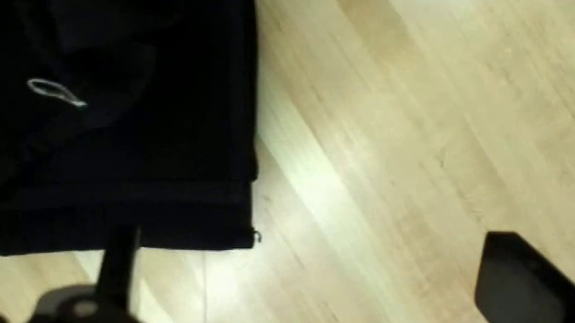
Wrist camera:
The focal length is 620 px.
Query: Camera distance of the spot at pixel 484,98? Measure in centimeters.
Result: 38.8 centimeters
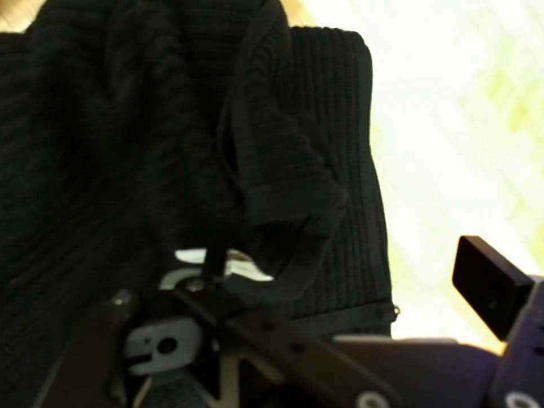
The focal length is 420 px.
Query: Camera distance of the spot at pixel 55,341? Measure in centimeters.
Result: 16.5 centimeters
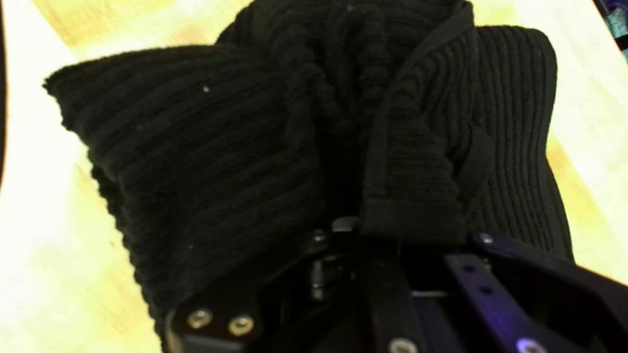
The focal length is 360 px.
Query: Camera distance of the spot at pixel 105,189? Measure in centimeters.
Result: 12.6 centimeters
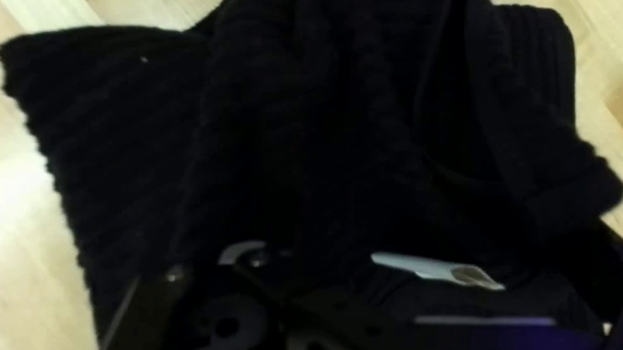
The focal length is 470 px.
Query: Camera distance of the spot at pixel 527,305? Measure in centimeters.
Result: 15.1 centimeters
